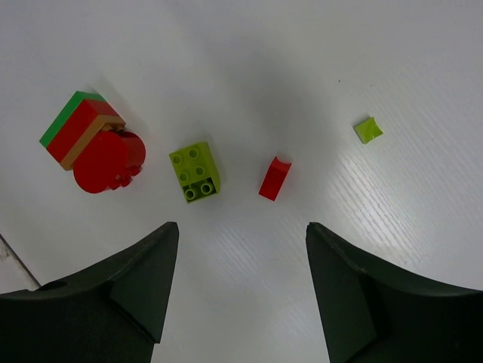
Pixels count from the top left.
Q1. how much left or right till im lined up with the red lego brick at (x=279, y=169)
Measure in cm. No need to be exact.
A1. Approximately 3 cm to the right.

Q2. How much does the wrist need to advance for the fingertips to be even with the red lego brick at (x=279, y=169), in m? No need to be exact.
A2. Around 0.09 m to go.

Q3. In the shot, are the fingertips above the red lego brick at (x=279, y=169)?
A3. No.

